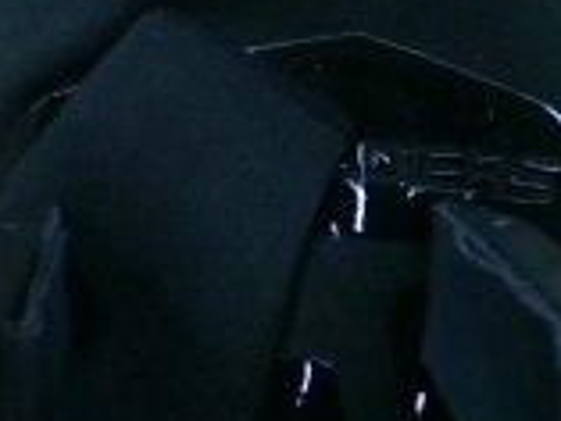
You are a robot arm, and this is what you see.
the spot at pixel (x=269, y=397) camera depth: 3.6 inches
depth reading for the spot at pixel (x=544, y=69): 3.7 inches
more distant of the spot at pixel (x=534, y=415) / the spot at pixel (x=527, y=190): the spot at pixel (x=527, y=190)
